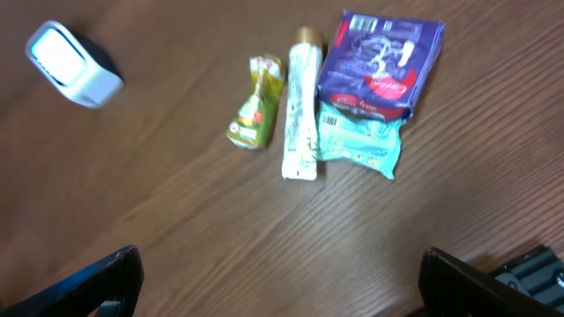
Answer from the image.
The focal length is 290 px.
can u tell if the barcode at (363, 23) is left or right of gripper Right.
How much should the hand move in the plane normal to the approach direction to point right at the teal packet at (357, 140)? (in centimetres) Right 10.2 centimetres and down 6.7 centimetres.
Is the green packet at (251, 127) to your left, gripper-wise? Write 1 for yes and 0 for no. 1
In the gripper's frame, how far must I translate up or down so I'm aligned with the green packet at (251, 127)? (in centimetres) Down 6.0 centimetres.
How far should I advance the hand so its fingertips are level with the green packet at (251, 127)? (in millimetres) 319 millimetres.
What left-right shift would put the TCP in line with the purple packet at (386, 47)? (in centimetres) Right 12.6 centimetres.
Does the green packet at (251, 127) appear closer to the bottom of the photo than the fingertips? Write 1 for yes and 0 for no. 0.
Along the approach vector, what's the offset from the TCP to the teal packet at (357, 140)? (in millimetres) 286 millimetres.
